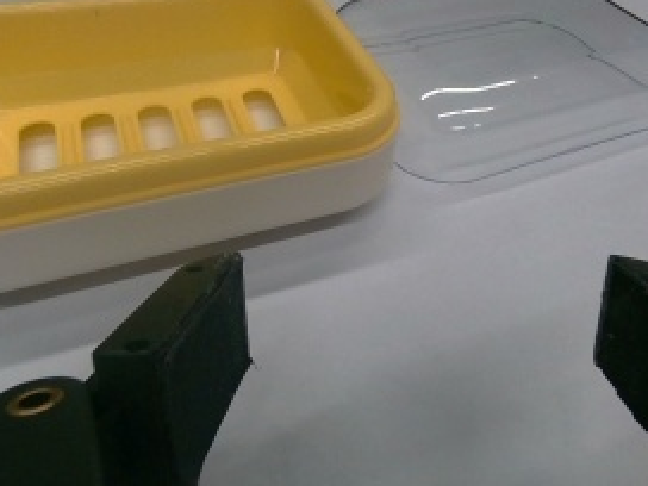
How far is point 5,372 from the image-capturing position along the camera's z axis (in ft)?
0.671

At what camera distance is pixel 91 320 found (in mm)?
221

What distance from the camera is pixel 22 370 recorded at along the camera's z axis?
8.10 inches

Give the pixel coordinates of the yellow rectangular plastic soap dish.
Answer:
(122, 127)

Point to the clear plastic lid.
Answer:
(515, 72)

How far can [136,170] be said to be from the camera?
0.664ft

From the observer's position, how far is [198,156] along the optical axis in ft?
0.682

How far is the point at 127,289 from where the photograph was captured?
9.12 inches
